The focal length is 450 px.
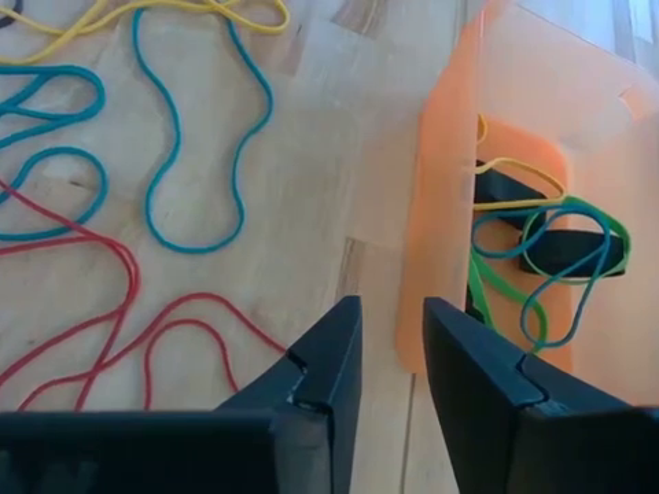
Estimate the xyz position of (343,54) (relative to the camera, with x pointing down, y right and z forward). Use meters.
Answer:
(-0.111, 0.009, 0.256)

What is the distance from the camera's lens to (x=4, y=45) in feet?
0.651

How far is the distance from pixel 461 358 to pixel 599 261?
0.600 feet

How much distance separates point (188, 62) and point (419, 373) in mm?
188

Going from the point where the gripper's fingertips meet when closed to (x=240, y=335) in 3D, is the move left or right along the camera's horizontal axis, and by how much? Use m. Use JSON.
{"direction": "left", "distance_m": 0.055}

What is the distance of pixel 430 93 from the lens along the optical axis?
0.866 ft

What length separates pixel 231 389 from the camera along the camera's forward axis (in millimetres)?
184

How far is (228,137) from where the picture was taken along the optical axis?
0.218m

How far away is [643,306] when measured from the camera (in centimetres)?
21.3

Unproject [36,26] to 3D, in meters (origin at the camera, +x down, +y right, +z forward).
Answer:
(-0.097, -0.129, 0.204)

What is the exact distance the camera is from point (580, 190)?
0.911 ft

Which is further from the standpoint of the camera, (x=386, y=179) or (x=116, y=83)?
(x=386, y=179)

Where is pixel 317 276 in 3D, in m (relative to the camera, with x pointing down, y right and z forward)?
(0.014, -0.005, 0.210)

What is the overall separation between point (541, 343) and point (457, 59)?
0.504ft

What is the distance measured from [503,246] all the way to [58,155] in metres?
0.220

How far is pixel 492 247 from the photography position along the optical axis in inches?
9.60

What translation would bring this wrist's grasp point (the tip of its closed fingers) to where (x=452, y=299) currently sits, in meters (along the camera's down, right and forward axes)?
(0.001, 0.026, 0.051)

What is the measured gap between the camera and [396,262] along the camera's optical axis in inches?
8.87

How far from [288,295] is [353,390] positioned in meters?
0.126

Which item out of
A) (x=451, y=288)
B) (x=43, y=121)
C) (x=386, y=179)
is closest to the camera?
(x=451, y=288)

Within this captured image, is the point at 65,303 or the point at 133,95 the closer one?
the point at 65,303

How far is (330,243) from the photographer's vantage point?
8.56 inches

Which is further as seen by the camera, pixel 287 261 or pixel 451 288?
pixel 287 261

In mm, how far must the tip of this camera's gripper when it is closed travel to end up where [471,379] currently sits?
34

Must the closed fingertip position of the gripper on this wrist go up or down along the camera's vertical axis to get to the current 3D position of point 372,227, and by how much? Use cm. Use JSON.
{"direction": "up", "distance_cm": 2.8}

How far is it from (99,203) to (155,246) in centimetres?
2.8

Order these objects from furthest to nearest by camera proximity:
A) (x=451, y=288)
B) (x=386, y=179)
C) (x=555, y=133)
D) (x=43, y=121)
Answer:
1. (x=555, y=133)
2. (x=386, y=179)
3. (x=43, y=121)
4. (x=451, y=288)
